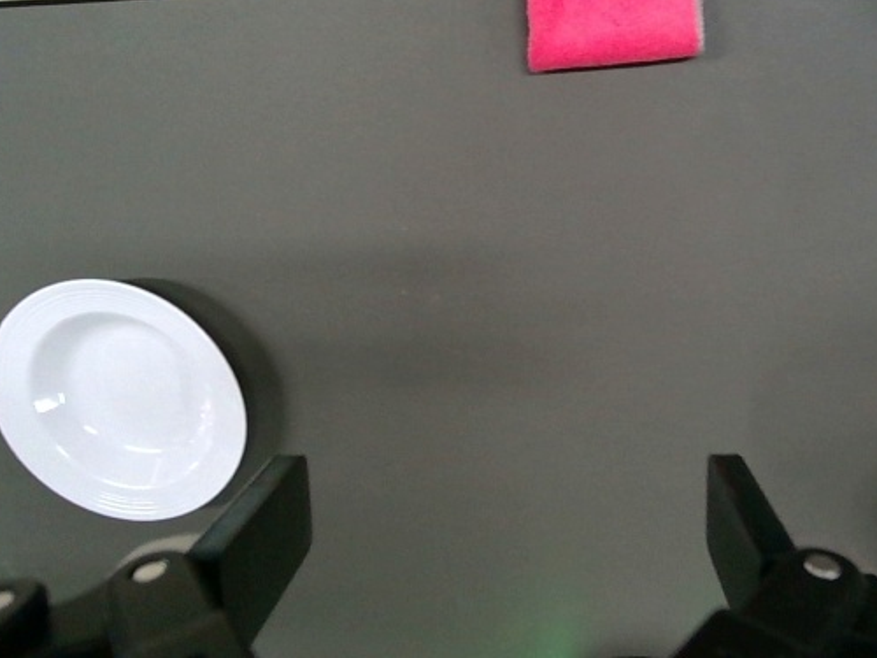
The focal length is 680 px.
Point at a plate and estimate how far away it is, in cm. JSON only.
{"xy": [116, 399], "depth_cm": 58.3}
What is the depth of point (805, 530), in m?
0.568
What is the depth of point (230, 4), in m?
0.498
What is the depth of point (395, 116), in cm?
50.9
